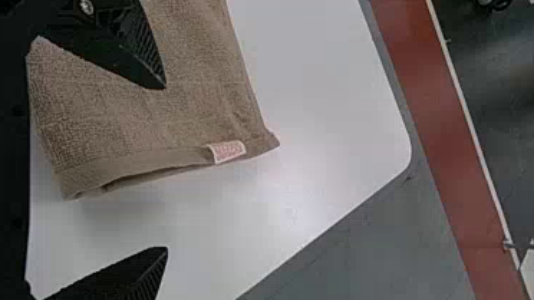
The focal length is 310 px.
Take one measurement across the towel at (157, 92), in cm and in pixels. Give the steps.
True size ≈ 17.0 cm
Edges: (39, 136), (243, 60)
Size in the image = √((243 - 39)² + (136 - 60)²) = 218 px
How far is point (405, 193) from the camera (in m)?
1.850
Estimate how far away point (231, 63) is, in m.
0.283
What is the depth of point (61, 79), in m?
0.197
